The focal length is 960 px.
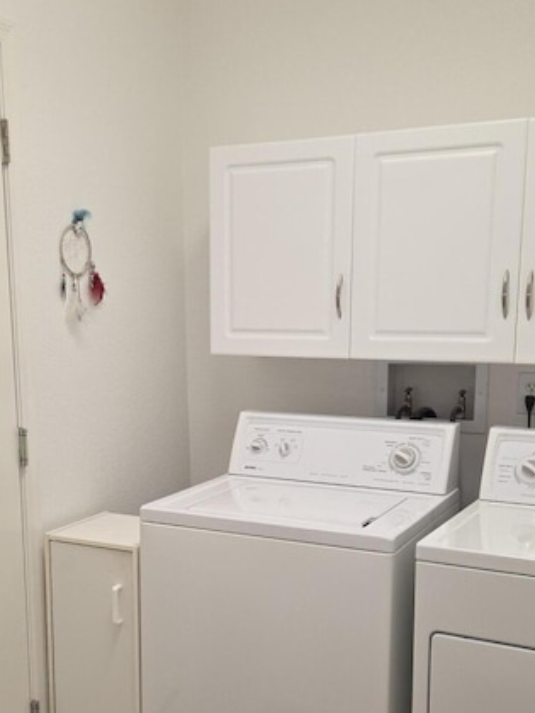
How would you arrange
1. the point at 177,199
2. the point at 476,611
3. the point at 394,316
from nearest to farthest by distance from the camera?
the point at 476,611
the point at 394,316
the point at 177,199

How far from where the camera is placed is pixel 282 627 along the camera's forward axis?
7.47ft

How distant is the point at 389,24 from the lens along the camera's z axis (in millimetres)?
3024

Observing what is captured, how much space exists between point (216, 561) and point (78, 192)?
116 cm

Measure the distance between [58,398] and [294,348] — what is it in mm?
694

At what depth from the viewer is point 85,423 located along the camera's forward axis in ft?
9.27

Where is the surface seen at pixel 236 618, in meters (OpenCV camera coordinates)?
(-0.08, 0.65, 2.33)

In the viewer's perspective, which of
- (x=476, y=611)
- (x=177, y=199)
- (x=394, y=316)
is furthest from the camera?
(x=177, y=199)

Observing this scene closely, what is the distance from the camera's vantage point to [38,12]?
8.70 feet

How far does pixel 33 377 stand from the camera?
2606 mm

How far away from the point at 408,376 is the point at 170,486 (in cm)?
91

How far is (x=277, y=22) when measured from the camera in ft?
10.4

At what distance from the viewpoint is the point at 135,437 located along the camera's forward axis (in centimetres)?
307

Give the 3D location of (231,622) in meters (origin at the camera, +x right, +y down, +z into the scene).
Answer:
(-0.09, 0.67, 2.34)

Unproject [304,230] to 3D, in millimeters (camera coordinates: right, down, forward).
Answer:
(101, -349, 2760)

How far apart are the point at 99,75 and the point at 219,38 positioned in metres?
0.54

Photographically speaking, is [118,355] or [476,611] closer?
[476,611]

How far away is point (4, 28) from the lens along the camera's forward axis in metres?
2.49

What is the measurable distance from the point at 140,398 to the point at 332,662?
3.94ft

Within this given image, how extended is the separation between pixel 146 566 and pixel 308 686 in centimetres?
52

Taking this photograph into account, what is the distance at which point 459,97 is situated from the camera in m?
2.95

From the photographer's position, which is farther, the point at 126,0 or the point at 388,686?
the point at 126,0

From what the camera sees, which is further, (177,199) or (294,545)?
(177,199)
